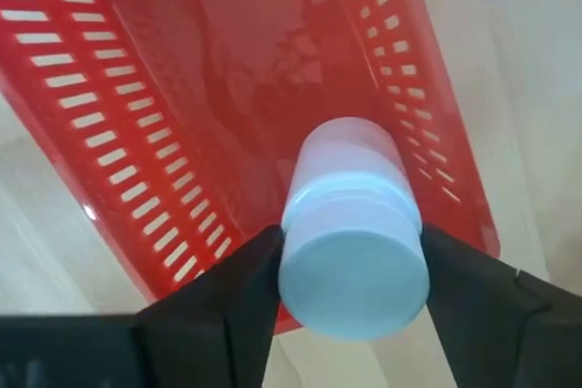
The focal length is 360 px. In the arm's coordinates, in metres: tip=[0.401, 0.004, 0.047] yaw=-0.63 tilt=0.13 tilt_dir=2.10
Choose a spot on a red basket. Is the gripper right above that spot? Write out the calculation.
Red basket: pixel (170, 85)
Going straight down, the gripper lands at: (345, 250)
Gap right in the image ≈ -0.074 m
Gap up in the image ≈ 0.047 m
Image right, in the arm's axes = (cos(yaw), sin(yaw)) = (cos(-0.63), sin(-0.63)) = (0.808, -0.589)
Image up, in the arm's axes = (-sin(yaw), cos(yaw)) = (0.589, 0.808)
Move = gap right × image right + gap up × image up = -0.074 × (0.808, -0.589) + 0.047 × (0.589, 0.808) = (-0.032, 0.082) m
Target = tip + move = (0.401, 0.004) + (-0.032, 0.082) = (0.369, 0.086) m
Length of the move = √((-0.032)² + 0.082²) = 0.088 m
Lined up (within 0.02 m)? 0.088 ≥ 0.02, so no
